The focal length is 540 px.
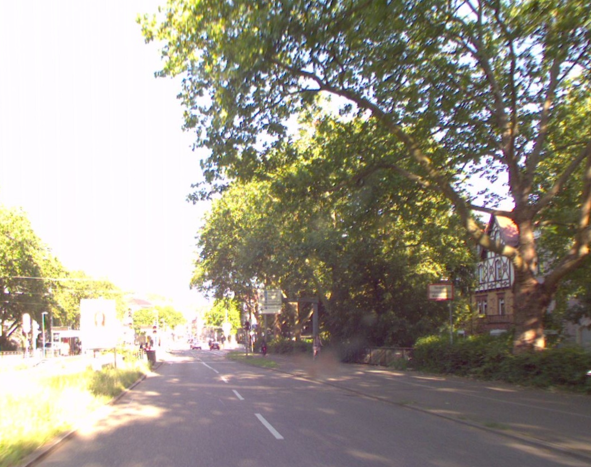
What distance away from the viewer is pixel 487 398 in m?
13.7

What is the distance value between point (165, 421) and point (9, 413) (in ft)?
10.4

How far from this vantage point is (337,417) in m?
10.7

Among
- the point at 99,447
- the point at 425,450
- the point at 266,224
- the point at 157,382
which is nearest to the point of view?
the point at 99,447

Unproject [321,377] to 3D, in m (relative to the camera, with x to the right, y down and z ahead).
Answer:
(0.95, 5.70, 21.73)

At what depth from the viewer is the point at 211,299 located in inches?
2553

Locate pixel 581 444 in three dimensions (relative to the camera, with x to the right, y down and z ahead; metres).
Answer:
(3.90, 2.95, 8.04)

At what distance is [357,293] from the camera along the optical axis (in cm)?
3083

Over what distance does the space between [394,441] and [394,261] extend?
2222 cm

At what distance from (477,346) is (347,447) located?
1309 centimetres

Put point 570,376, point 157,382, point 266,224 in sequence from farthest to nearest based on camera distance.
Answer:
point 266,224, point 157,382, point 570,376

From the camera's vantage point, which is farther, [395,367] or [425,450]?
[395,367]

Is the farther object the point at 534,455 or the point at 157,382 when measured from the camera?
the point at 157,382

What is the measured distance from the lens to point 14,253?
153 ft

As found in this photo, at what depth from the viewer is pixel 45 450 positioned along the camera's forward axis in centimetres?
657

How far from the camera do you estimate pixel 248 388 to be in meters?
17.2

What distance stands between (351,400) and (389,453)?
23.7ft

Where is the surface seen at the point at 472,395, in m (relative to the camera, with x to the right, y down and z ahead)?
(4.35, 4.11, 14.30)

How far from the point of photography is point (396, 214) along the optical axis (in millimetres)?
25620

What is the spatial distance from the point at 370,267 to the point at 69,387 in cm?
2224

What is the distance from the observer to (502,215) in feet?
62.8

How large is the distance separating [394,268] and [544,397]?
16.5m

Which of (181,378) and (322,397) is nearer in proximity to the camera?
(322,397)
